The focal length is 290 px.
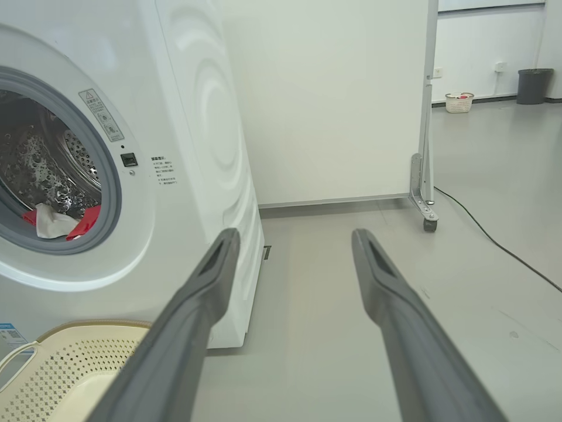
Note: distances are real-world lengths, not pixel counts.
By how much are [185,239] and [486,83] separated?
12.205 ft

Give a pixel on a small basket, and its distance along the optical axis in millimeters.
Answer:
[458, 102], 2792 millimeters

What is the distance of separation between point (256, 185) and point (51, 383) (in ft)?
2.668

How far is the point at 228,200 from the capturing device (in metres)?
0.645

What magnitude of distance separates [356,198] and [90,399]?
0.992 m

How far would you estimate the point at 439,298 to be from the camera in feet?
2.327

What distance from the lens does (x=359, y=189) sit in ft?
3.568

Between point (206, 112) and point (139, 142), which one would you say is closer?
point (139, 142)

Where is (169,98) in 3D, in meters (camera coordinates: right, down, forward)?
(-0.163, -0.164, 0.432)

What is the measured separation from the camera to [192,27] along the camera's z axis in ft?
1.773

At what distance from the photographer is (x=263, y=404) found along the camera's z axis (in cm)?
52.5

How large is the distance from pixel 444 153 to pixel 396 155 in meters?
0.940

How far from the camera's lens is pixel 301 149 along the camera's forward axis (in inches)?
40.99

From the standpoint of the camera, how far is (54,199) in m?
0.630

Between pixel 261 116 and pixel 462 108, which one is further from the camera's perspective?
pixel 462 108

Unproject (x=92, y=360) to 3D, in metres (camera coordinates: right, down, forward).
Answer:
(-0.431, 0.341, 0.622)

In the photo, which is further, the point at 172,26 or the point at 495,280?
the point at 495,280

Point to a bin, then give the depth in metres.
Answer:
(533, 85), 2.635 metres

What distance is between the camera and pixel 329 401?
1.677ft
